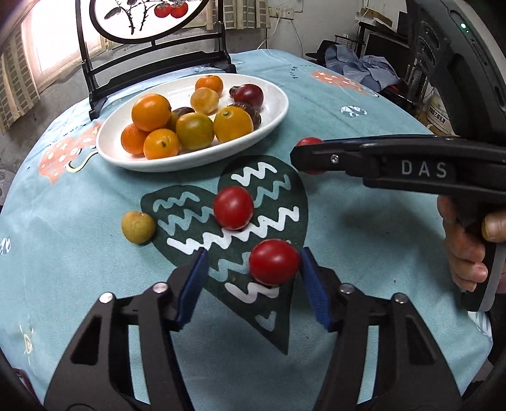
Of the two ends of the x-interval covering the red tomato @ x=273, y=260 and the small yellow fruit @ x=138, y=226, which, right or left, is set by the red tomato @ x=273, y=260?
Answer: right
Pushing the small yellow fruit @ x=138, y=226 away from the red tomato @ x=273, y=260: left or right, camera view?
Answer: left
